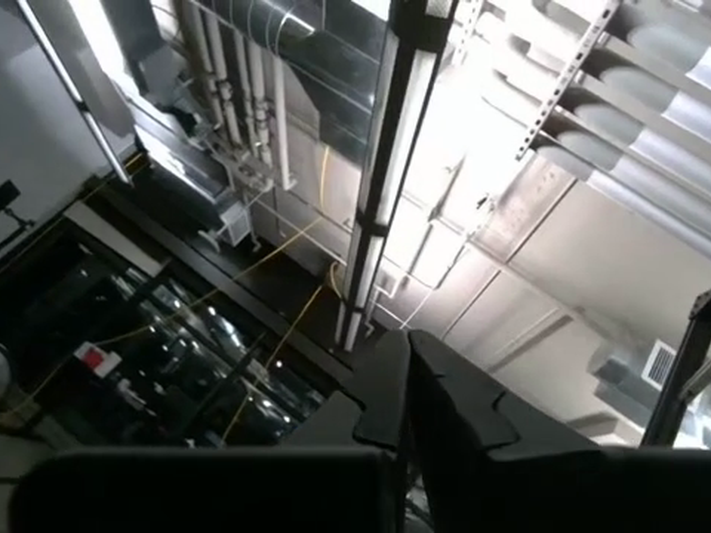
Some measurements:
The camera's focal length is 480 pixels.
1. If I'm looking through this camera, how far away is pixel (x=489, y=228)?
2.65m
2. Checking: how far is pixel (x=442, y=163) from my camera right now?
2.42m
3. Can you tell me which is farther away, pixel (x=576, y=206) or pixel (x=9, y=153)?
pixel (x=9, y=153)
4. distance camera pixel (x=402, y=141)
1.74m
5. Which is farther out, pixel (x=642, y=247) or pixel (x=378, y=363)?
pixel (x=642, y=247)
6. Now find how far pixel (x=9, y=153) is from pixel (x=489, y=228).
3.49m
